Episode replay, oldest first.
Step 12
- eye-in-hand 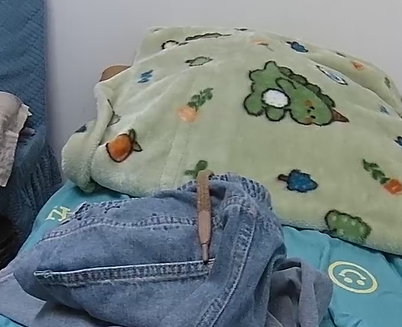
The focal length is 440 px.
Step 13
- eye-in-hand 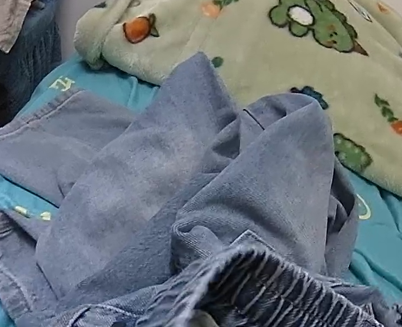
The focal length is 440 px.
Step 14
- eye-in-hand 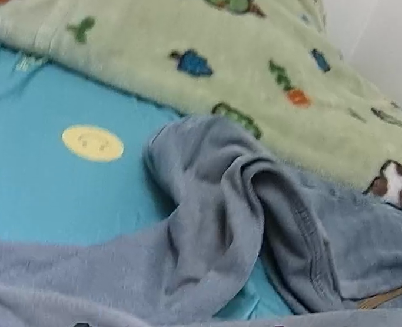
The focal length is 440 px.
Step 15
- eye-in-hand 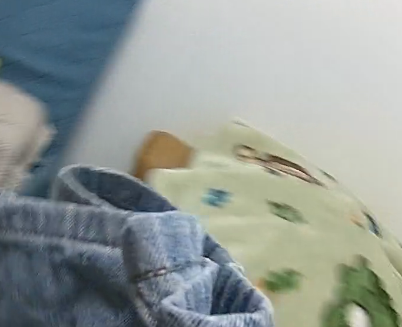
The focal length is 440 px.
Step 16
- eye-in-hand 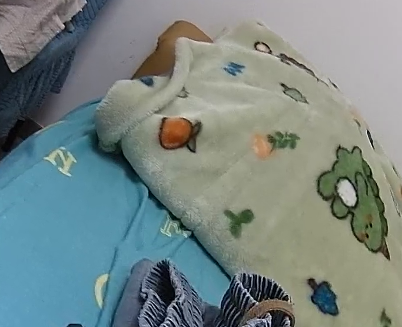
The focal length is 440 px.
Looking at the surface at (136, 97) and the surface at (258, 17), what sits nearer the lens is the surface at (136, 97).
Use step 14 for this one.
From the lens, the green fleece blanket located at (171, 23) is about 58.8 cm away.
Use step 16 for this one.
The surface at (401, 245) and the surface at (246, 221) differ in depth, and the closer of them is the surface at (246, 221).
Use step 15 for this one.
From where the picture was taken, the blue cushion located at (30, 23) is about 87.8 cm away.
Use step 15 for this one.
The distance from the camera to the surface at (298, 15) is 94.9 cm.
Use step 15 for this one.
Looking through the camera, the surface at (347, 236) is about 66.3 cm away.
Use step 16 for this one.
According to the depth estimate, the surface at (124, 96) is 53.5 cm from the camera.
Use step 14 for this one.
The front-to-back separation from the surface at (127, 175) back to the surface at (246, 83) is 17.3 cm.
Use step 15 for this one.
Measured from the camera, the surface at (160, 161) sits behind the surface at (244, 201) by 25.0 cm.
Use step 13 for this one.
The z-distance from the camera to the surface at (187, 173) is 30.9 cm.
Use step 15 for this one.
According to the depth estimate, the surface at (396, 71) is 95.9 cm from the camera.
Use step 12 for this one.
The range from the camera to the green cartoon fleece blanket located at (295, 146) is 69.2 cm.
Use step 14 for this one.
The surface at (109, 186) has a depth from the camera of 39.5 cm.
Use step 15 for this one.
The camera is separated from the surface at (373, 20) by 94.1 cm.
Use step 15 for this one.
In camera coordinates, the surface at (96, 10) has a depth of 89.4 cm.
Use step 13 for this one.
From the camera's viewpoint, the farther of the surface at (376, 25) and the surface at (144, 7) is the surface at (376, 25).
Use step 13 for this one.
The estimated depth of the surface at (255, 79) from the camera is 65.0 cm.
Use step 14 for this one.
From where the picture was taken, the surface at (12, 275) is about 25.0 cm away.
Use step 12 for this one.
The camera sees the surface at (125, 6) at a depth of 118.0 cm.
